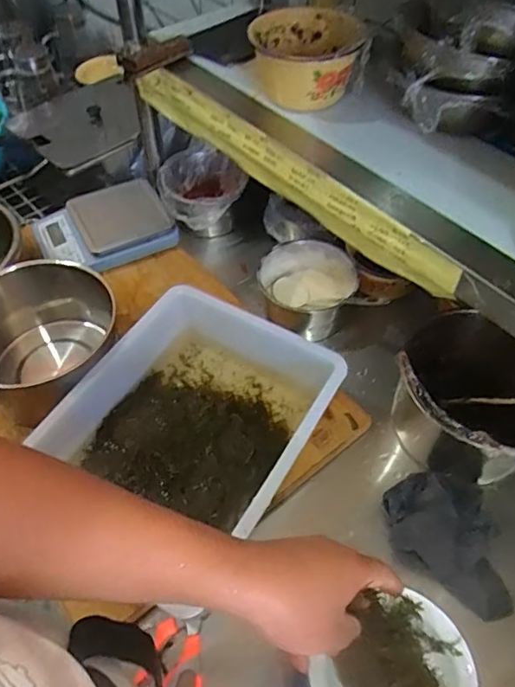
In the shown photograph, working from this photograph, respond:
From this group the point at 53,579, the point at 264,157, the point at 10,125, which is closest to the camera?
the point at 53,579

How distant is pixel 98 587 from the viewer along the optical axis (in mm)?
335

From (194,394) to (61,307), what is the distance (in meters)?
0.309

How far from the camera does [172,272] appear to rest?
3.080 feet

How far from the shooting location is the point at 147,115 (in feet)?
3.173

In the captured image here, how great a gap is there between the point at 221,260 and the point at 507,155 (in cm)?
54.3

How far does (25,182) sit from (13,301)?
1.505ft

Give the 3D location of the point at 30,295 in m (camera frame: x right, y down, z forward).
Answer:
(-0.343, -0.072, 0.805)

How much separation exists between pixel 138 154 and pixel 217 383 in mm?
552

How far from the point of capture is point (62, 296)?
825 mm

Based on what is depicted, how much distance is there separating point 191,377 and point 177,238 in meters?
0.323

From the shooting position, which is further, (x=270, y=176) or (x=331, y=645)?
(x=270, y=176)

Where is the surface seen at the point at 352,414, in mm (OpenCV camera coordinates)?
(135, 100, 758)

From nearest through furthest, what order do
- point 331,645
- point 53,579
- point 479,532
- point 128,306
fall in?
point 53,579 → point 331,645 → point 479,532 → point 128,306

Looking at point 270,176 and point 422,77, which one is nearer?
point 422,77

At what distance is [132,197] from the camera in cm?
102.0

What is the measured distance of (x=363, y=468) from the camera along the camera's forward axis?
0.731m

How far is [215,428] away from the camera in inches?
27.32

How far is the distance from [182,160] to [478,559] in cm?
83.8

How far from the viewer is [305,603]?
0.362m

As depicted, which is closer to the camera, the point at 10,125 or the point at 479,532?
the point at 479,532

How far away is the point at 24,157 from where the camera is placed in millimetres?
1098

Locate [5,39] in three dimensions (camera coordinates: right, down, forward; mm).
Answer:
(-660, -797, 1404)
